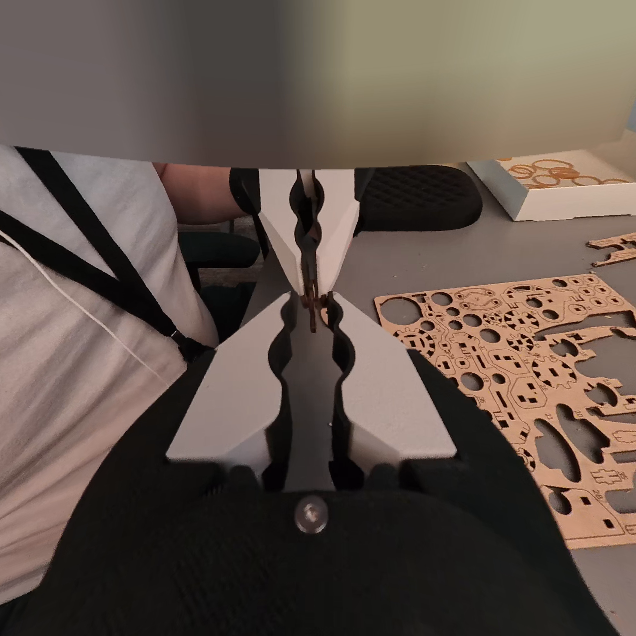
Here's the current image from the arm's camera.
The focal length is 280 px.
shallower of the surface at (67, 448) and the surface at (360, 282): The surface at (67, 448).
shallower of the surface at (592, 326) and the surface at (4, 180): The surface at (4, 180).
shallower of the surface at (391, 266) and the surface at (614, 395): The surface at (614, 395).
depth at the surface at (563, 348): 0.19 m.
3D dist the surface at (614, 395) to the surface at (563, 348): 0.04 m.
